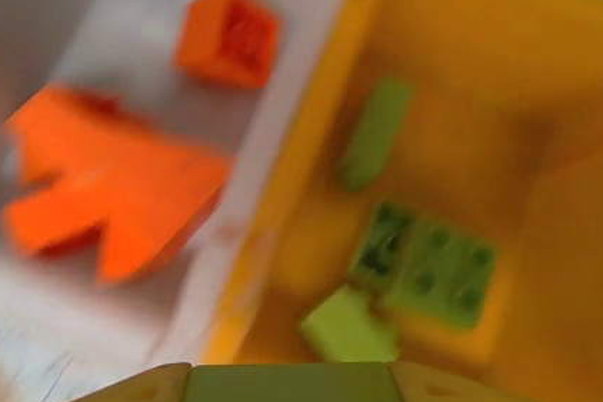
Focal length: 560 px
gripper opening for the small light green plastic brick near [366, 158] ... 16 mm.
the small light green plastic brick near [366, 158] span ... 47 mm.
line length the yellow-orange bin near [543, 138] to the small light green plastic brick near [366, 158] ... 98 mm.
